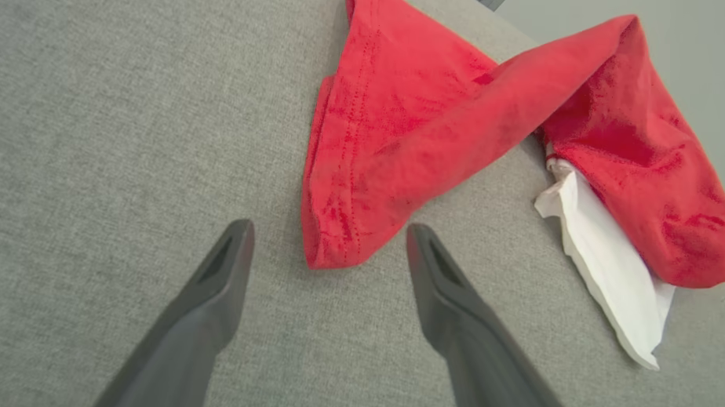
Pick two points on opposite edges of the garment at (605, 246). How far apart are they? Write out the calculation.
Real size ≈ 13.4 cm
Edges: (550, 158), (661, 337)
Size in pixels = √((661 - 550)² + (337 - 158)²) = 211 px
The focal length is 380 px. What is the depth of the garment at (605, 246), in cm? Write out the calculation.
Distance from the camera = focal length × real size / size in pixels = 380 × 13.4 / 211 = 24.1 cm
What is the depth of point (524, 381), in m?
0.060
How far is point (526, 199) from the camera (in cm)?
23.8
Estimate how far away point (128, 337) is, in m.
0.127
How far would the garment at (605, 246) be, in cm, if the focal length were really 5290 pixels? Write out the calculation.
Distance from the camera = focal length × real size / size in pixels = 5290 × 13.4 / 211 = 336.0 cm
